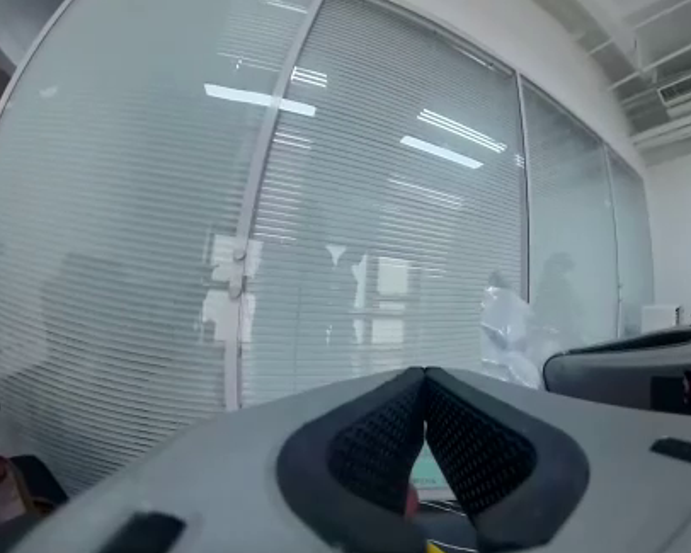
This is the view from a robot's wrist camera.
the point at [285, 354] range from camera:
27.6 inches.
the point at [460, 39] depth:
31.7 inches.
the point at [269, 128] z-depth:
26.5 inches.
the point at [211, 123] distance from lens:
25.1 inches.
